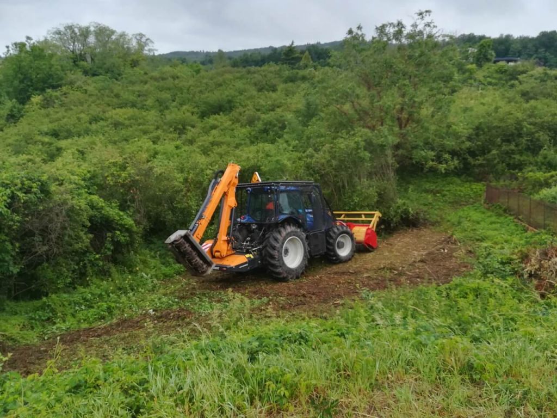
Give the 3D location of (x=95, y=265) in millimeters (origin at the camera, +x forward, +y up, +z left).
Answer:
(8453, -1082, 3483)

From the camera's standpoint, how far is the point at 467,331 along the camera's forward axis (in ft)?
15.0

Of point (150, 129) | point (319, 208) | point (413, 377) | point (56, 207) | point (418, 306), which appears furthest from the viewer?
point (150, 129)

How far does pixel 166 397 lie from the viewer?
10.4 ft

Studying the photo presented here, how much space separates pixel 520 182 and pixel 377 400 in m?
17.1

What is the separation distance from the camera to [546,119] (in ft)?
63.6

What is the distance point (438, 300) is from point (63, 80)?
1686 inches

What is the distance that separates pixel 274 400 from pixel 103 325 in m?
4.16

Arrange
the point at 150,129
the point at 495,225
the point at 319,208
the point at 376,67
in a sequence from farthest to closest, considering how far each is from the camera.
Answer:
the point at 150,129 → the point at 376,67 → the point at 495,225 → the point at 319,208

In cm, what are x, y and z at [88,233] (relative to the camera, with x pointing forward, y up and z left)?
(865, -47, 369)

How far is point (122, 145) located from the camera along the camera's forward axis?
20141 mm

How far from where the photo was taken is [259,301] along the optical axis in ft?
23.4

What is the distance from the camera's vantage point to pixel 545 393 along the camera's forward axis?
3215 millimetres

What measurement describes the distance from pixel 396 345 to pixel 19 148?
21.7 meters

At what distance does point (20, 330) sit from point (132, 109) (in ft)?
88.4

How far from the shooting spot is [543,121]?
1942cm

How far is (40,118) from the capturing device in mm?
29734

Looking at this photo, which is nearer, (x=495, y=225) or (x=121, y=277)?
(x=121, y=277)

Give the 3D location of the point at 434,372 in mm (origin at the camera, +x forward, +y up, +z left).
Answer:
(3570, -1309, -1253)

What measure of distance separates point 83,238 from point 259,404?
19.3 feet

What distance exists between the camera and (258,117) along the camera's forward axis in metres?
28.1

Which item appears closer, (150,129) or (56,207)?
(56,207)
